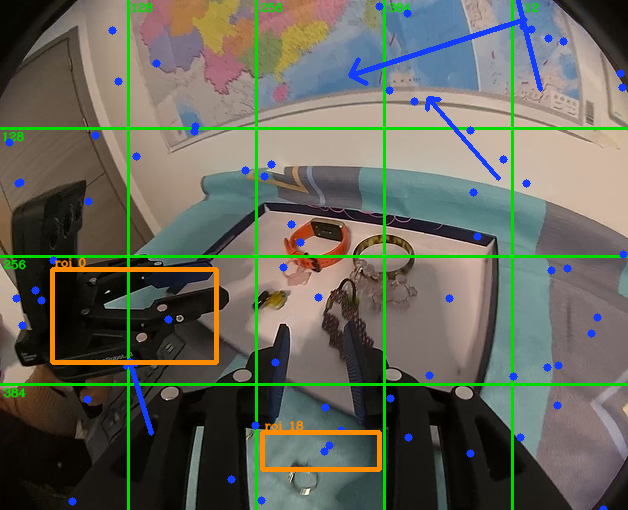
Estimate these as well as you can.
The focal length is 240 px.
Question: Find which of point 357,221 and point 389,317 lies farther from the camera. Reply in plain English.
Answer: Checking point 357,221 against point 389,317, the farther from the camera turns out to be point 357,221.

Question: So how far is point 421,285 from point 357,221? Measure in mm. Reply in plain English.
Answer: The vector from point 421,285 to point 357,221 has a length of 104 mm.

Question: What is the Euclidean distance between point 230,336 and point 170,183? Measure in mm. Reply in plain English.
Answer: A string stretched from point 230,336 to point 170,183 would measure 792 mm.

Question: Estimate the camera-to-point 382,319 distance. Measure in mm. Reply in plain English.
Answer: The distance from the camera to point 382,319 is 186 mm.

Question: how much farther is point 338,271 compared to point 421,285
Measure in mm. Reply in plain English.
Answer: From the viewpoint, point 338,271 is farther than point 421,285 by approximately 38 mm.

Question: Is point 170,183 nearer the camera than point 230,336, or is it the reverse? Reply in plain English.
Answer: The nearer to the camera, of point 170,183 and point 230,336, is point 230,336.

